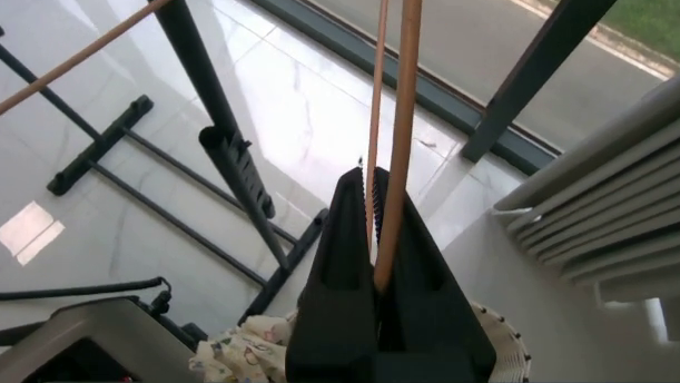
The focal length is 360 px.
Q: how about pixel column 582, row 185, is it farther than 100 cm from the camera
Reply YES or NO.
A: NO.
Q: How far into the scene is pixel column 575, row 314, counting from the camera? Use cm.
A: 104 cm.
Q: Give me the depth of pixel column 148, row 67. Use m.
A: 1.25 m.
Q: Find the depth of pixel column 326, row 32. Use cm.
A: 120 cm.
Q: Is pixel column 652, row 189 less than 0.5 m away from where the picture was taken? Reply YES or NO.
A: NO.
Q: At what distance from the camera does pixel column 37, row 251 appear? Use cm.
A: 107 cm.
